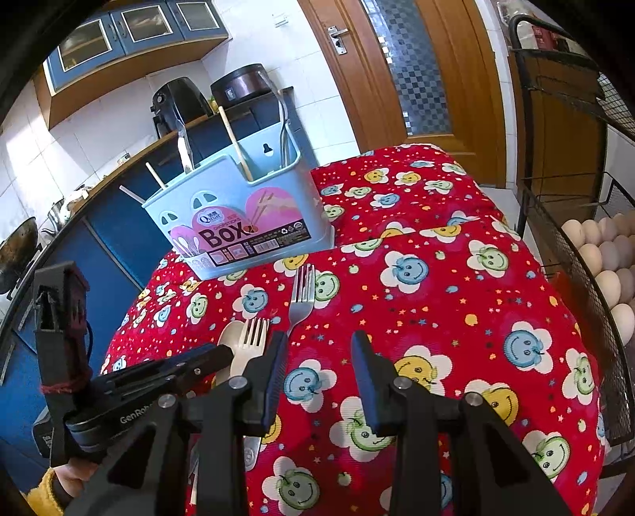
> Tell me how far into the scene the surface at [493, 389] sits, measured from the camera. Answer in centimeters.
roughly 9.9 cm
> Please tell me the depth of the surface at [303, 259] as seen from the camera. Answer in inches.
roughly 9.5 in
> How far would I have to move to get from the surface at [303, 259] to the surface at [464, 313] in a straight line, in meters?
roughly 0.156 m
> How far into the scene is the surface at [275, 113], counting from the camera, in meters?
roughly 1.040 m
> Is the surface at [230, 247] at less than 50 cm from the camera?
yes
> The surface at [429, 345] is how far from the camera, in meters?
roughly 0.138 m
